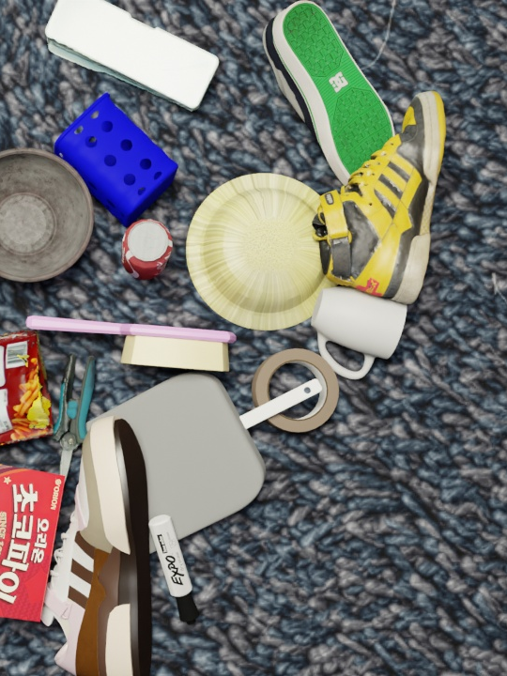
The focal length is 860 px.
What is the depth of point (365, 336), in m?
0.935
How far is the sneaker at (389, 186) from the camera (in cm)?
94.0
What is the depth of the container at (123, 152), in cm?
96.5
